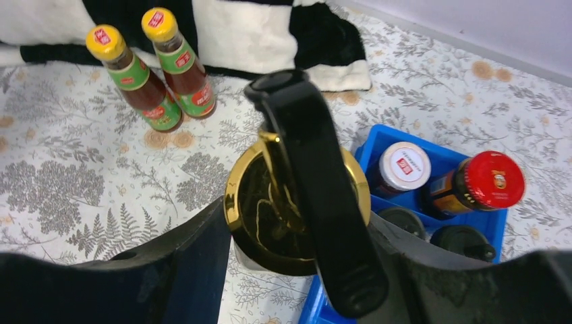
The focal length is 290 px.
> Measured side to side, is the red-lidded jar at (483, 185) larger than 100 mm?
no
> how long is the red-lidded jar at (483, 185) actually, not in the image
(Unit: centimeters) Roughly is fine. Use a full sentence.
The overall length of the red-lidded jar at (483, 185) works out to 12 cm.
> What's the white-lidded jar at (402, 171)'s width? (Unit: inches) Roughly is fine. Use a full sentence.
In reality, the white-lidded jar at (402, 171) is 3 in wide.
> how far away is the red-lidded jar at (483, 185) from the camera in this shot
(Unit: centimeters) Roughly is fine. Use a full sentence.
The distance between the lens and the red-lidded jar at (483, 185) is 32 cm.
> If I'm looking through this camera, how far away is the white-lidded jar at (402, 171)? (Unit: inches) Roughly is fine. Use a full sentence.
The camera sees the white-lidded jar at (402, 171) at a depth of 14 in.
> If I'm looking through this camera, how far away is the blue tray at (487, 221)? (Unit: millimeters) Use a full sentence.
The distance from the camera to the blue tray at (487, 221) is 380 mm.
